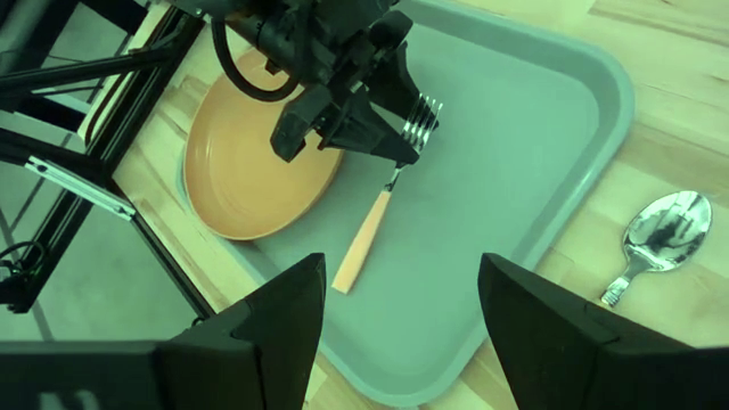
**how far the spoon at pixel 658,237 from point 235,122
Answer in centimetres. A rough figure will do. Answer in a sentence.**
Between the spoon at pixel 658,237 and point 235,122, the distance is 47cm.

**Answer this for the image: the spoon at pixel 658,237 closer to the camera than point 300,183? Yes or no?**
Yes.

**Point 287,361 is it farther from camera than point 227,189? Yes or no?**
No.

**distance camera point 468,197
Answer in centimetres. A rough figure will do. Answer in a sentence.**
Point 468,197 is at a depth of 34cm.

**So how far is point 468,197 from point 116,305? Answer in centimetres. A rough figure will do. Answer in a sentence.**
The real-world distance between point 468,197 and point 116,305 is approximately 194cm.

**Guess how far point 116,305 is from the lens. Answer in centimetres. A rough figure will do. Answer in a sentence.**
By my estimate, point 116,305 is 173cm from the camera.

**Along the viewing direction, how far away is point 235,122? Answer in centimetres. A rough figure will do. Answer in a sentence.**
The camera is separated from point 235,122 by 50cm.

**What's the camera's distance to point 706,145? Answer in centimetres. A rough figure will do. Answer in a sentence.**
Seen from the camera, point 706,145 lies at a depth of 27cm.

